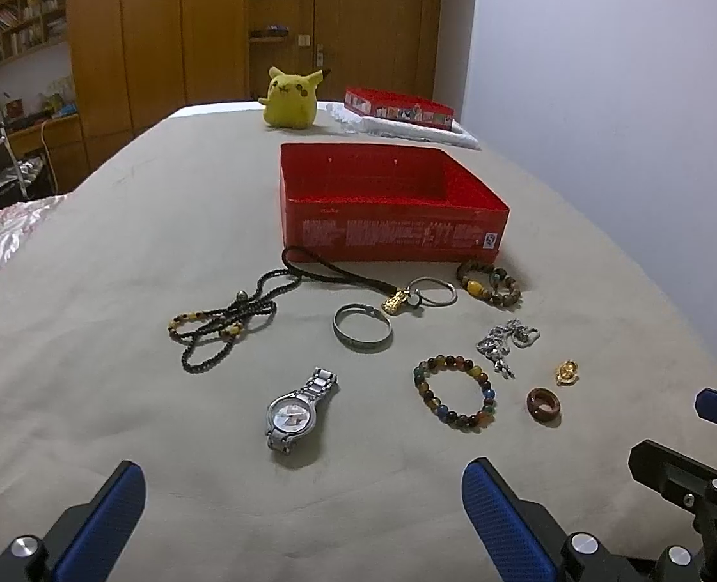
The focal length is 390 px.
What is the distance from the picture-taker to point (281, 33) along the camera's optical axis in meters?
1.996

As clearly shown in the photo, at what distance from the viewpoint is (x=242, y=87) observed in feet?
6.695

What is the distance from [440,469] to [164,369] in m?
0.209

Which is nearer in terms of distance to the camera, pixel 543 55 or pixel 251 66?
pixel 543 55

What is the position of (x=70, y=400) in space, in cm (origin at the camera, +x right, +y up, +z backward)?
(-21.4, -7.6, -22.7)

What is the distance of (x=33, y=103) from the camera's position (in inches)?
81.54

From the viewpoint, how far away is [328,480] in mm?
211

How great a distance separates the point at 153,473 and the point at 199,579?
7.5cm

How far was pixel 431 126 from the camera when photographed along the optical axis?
995 mm

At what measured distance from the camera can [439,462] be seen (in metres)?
0.229

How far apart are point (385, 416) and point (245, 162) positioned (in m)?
0.554

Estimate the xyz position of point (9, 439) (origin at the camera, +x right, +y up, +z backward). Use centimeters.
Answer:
(-25.3, -10.0, -18.6)

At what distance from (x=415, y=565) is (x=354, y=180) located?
0.520m

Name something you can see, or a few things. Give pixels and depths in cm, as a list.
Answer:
- red box (394, 229): 39.9 cm
- watch (301, 409): 23.3 cm

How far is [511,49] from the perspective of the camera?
64.96 inches

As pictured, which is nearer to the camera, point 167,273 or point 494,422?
point 494,422

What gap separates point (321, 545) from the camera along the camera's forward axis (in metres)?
0.178

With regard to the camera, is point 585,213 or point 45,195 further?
point 45,195
